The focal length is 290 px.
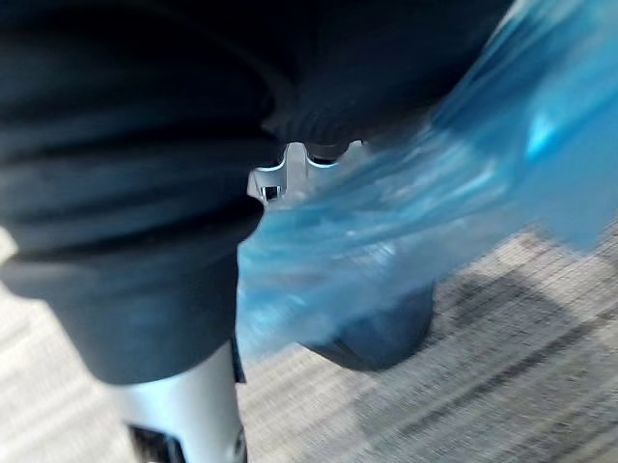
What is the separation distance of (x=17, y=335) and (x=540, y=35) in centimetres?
83.9

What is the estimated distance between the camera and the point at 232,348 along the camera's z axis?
70 millimetres

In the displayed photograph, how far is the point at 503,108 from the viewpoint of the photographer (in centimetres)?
7.0

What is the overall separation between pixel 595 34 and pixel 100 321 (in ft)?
0.391

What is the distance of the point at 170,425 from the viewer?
2.57 inches

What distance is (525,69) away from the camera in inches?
2.54

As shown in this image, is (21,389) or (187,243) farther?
(21,389)

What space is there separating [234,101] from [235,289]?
4.0cm

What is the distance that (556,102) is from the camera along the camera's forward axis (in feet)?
0.295

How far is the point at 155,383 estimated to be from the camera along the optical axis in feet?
0.200

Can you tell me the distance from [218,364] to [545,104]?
0.120m

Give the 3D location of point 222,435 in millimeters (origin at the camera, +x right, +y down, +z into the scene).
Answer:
(-19, 48, 73)

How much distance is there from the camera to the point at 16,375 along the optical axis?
1.825 ft

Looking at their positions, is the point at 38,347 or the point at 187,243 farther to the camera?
the point at 38,347

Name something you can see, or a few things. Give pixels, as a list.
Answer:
- blue bag [435,204]

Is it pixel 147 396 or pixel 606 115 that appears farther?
pixel 606 115

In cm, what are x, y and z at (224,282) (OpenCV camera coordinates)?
(-1.7, 0.9, 6.5)

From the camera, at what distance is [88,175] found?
0.044 metres
